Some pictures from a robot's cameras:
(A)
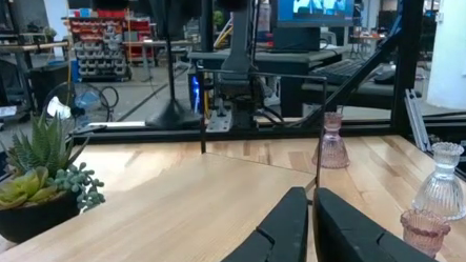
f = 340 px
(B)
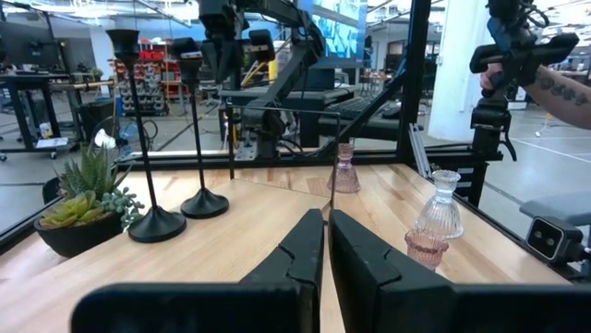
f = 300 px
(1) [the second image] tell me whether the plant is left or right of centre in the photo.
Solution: left
